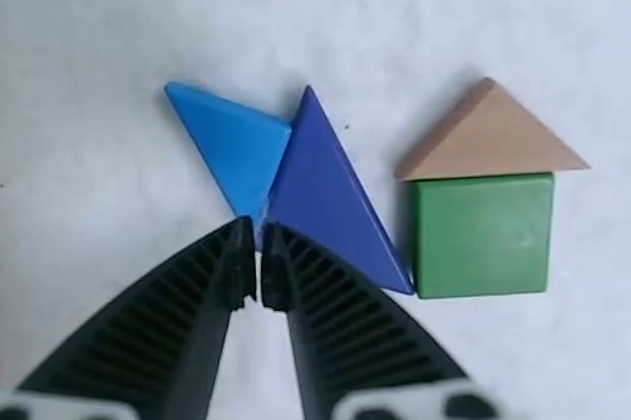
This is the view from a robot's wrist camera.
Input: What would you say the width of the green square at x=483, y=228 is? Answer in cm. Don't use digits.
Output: Three centimetres
